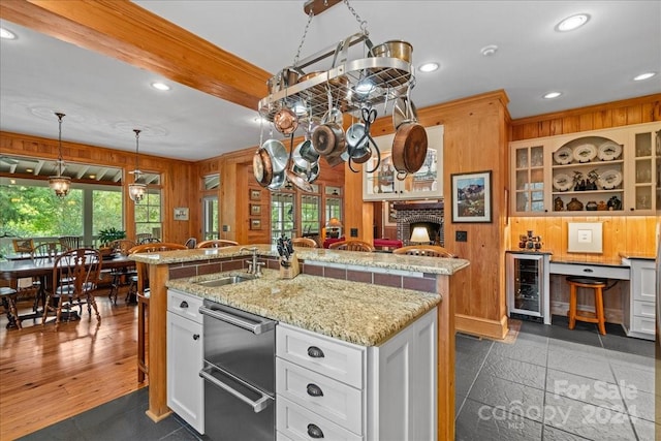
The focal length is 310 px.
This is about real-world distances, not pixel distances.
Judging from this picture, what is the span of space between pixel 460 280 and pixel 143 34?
3746mm

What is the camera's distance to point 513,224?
14.5 feet

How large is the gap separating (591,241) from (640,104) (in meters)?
1.64

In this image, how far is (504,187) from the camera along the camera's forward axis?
12.3ft

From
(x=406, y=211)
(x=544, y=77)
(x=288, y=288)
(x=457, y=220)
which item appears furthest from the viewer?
(x=406, y=211)

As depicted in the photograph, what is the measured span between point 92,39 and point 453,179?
3492mm

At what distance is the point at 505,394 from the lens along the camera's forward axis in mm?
2283

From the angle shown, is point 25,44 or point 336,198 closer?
point 25,44

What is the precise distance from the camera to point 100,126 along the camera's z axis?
4.62 metres

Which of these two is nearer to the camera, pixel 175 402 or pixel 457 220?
pixel 175 402

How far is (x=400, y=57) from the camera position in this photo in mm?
1514

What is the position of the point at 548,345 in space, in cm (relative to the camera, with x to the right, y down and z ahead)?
(222, 127, 313)

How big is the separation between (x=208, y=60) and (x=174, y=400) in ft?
8.06

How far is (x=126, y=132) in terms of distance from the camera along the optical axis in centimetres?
496

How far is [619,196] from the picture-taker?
3672 mm

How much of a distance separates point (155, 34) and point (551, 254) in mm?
4502

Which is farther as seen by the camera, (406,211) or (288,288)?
(406,211)

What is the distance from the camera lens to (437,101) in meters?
3.63

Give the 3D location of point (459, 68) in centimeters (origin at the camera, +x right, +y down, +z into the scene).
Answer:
(119, -140, 284)

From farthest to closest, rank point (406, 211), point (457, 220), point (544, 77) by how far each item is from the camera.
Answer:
point (406, 211) → point (457, 220) → point (544, 77)

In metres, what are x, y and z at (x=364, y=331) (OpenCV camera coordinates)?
(0.12, 0.40, 1.10)

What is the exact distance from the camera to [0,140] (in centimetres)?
481

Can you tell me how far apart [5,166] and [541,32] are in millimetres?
7687
